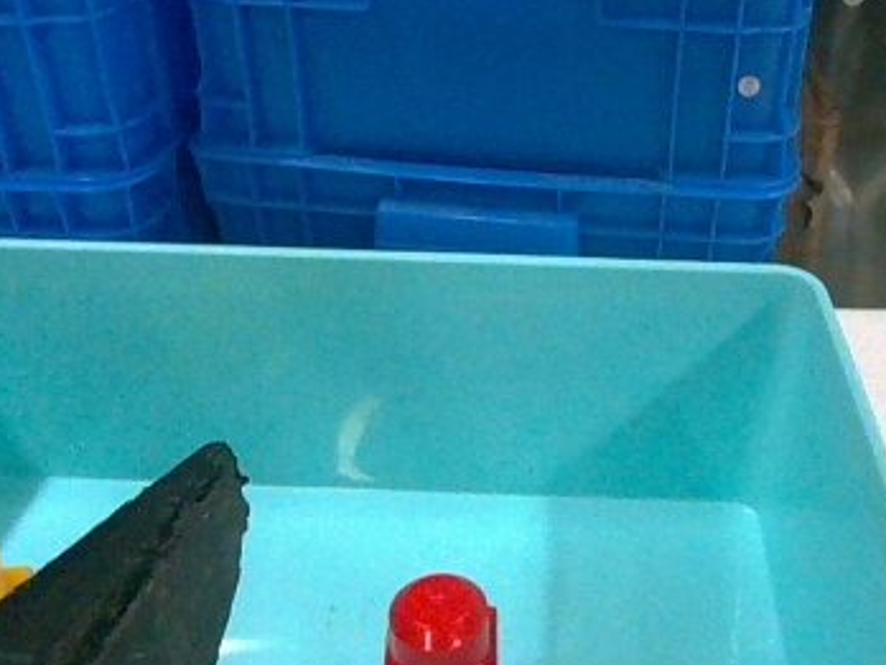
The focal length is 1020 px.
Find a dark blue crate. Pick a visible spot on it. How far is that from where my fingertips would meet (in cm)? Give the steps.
Where the fingertips would meet: at (667, 487), depth: about 10.1 cm
Dark blue crate: at (266, 194), depth: about 53.5 cm
Ahead = object depth - fingertip depth = 53.5 - 10.1 = 43.4 cm
Right of the fingertips: about -17.2 cm
Down from the fingertips: about -5.5 cm
Distance = sqrt(ahead^2 + right^2 + down^2) = sqrt(43.4^2 + (-17.2)^2 + (-5.5)^2) = 47.0 cm
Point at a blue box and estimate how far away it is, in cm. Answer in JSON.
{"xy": [635, 447], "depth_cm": 37.6}
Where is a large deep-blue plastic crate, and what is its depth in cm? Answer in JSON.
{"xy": [431, 1], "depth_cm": 48.0}
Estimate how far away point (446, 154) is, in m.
0.521
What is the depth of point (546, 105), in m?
0.504
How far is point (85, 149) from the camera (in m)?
0.491
